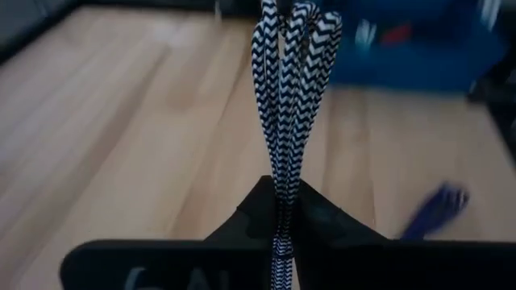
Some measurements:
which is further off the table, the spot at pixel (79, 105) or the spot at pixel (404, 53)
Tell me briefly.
The spot at pixel (404, 53) is higher.
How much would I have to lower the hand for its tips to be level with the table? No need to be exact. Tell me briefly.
I'd estimate 14 centimeters.
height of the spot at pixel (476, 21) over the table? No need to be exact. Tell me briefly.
Its height is 6 centimeters.
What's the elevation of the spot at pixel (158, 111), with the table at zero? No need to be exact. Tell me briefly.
Its height is 0 centimeters.
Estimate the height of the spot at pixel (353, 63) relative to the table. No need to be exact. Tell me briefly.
Its height is 4 centimeters.
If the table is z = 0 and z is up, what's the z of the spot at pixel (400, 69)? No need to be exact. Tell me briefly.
Its height is 3 centimeters.
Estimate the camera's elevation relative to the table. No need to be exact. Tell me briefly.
The camera is at 24 centimeters.
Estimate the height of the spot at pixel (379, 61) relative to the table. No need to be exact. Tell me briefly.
It's 4 centimeters up.
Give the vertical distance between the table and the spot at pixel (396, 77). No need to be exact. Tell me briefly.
It's 2 centimeters up.
